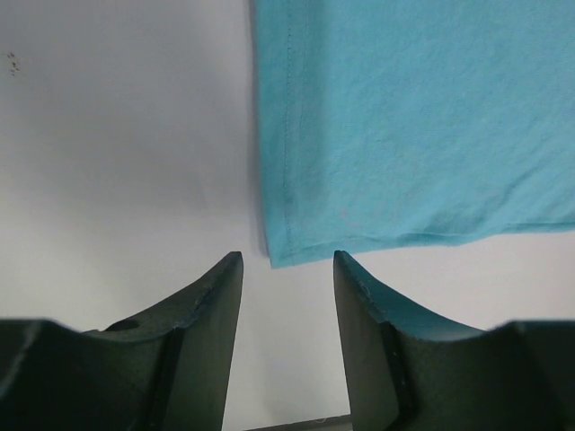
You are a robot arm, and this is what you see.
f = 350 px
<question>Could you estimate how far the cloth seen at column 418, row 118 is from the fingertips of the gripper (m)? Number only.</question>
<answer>0.081</answer>
